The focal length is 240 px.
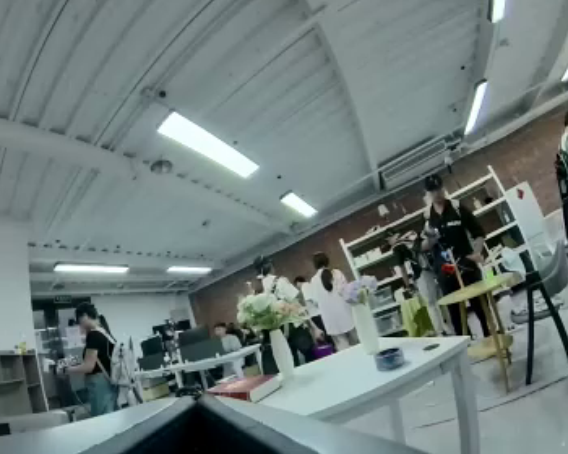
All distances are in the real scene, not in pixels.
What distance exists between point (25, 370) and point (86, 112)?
2.325m

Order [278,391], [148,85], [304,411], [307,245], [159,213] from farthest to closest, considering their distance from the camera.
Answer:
[307,245]
[159,213]
[148,85]
[278,391]
[304,411]

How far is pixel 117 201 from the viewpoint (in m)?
2.508

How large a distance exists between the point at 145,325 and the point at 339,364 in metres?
4.348

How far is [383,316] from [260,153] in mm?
3299

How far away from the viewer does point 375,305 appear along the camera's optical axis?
4389mm

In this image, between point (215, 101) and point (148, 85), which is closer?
point (148, 85)

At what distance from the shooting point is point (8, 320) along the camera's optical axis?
1.175 m

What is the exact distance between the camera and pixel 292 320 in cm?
102.8

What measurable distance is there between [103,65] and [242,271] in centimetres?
447.3

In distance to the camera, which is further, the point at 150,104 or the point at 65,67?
the point at 150,104

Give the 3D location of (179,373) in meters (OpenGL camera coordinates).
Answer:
(-1.395, -2.105, -2.871)

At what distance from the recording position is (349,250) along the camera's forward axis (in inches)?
191.44

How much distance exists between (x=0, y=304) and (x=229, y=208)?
308.8cm

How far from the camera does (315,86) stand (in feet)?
8.202

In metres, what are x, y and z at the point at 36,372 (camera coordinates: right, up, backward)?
(-2.069, -1.221, -1.142)

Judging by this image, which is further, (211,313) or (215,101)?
(211,313)

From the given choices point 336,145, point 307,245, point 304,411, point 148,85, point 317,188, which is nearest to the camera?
point 304,411

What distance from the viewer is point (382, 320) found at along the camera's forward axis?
13.644 ft

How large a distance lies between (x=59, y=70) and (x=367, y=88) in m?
2.902

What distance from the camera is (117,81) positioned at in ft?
4.796

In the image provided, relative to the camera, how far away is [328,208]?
5391 millimetres

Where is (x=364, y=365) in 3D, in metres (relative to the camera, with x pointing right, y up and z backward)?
(0.314, -0.472, -0.820)
